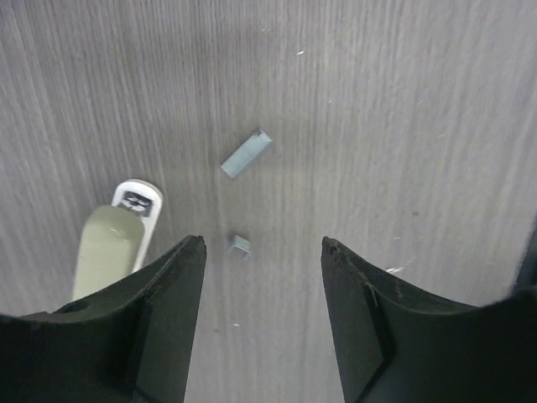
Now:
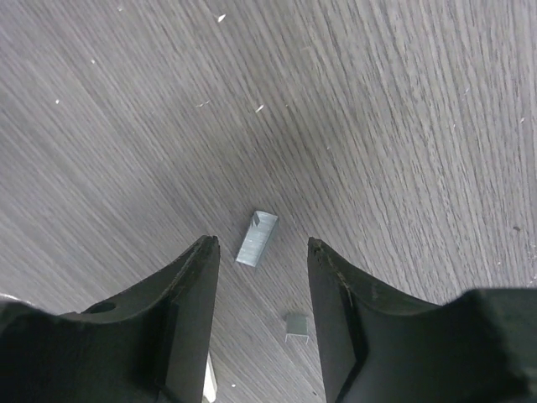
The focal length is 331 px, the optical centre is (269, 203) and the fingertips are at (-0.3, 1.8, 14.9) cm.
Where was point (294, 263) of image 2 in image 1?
[264, 186]
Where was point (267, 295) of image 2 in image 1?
[227, 209]
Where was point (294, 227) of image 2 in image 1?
[279, 155]
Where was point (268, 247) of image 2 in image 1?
[251, 164]
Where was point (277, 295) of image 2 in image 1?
[236, 212]
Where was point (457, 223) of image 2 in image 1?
[383, 196]
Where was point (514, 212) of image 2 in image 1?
[417, 200]
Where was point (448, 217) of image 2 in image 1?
[380, 188]
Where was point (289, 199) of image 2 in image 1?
[286, 130]
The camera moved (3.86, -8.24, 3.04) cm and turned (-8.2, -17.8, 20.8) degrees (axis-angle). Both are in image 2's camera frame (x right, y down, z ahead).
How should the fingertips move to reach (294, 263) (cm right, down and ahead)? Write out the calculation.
Same point in image 1: (264, 186)
Lens distortion: small
Without the rotation = (264, 186) rotated by (8.2, 17.8, -20.8) degrees = (353, 121)
Shift in y = 121 − 263 = -142 px
Pixels from centre = 121 − 203 = -82 px
Depth = (focal length × move down − pixels from centre × move ahead) ÷ shift = (331 × (-8.24) − (-82) × 3.04) ÷ (-142) = (-2727.44 − (-249.28)) ÷ (-142) = -2478.16 ÷ (-142) = 17.5 cm
Right of the camera = (x − centre x) × depth ÷ focal length = (294 − 269) × 17.5 ÷ 331 = 1.3 cm
Down from the camera = (y − centre y) × depth ÷ focal length = (263 − 203) × 17.5 ÷ 331 = 3.2 cm
Offset = (right, down, depth) − fingertips = (1.3, 3.2, 17.5) − (-0.3, 1.8, 14.9) = (1.6, 1.4, 2.6) cm
Is that point where the fingertips would close? no
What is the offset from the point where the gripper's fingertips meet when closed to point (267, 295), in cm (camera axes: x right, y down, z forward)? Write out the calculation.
Same point in image 1: (227, 209)
Lens distortion: small
Without the rotation = (227, 209) rotated by (8.2, 17.8, -20.8) degrees = (325, 158)
Shift in y = 158 − 295 = -137 px
Pixels from centre = 158 − 203 = -45 px
Depth = (focal length × move down − pixels from centre × move ahead) ÷ shift = (331 × (-8.24) − (-45) × 3.04) ÷ (-137) = (-2727.44 − (-136.8)) ÷ (-137) = -2590.64 ÷ (-137) = 18.9 cm
Right of the camera = (x − centre x) × depth ÷ focal length = (267 − 269) × 18.9 ÷ 331 = -0.1 cm
Down from the camera = (y − centre y) × depth ÷ focal length = (295 − 203) × 18.9 ÷ 331 = 5.3 cm
Offset = (right, down, depth) − fingertips = (-0.1, 5.3, 18.9) − (-0.3, 1.8, 14.9) = (0.2, 3.5, 4.0) cm
Is that point where the fingertips would close? no
